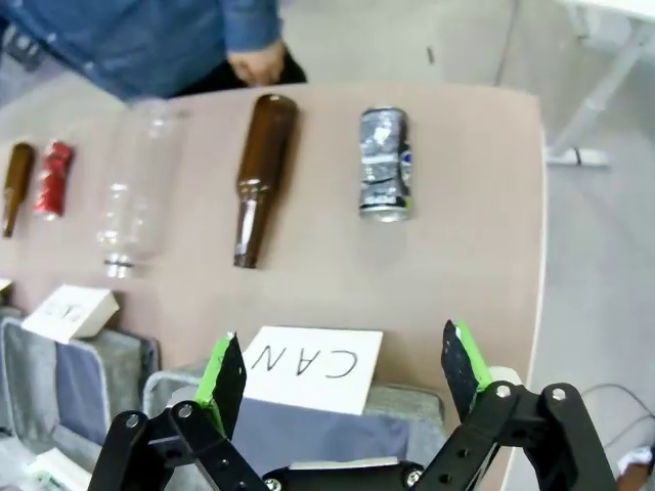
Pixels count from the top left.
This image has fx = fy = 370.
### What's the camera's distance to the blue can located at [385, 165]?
About 34.8 centimeters

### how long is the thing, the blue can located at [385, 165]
About 11.7 centimeters

